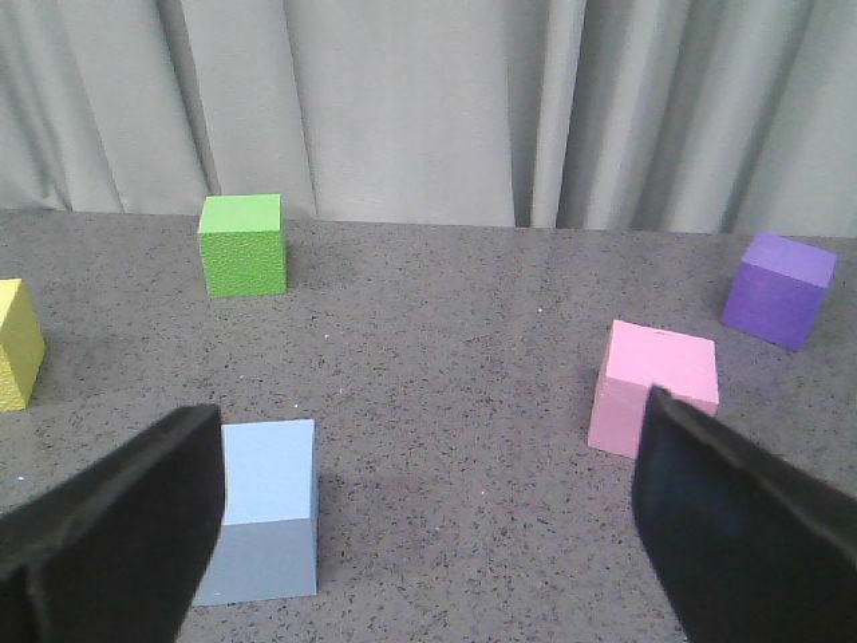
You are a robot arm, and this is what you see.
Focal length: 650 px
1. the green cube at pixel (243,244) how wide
64 millimeters
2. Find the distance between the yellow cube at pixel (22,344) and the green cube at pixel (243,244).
160 millimeters
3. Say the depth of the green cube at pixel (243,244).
507 millimeters
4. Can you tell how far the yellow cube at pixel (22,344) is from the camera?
427 millimeters
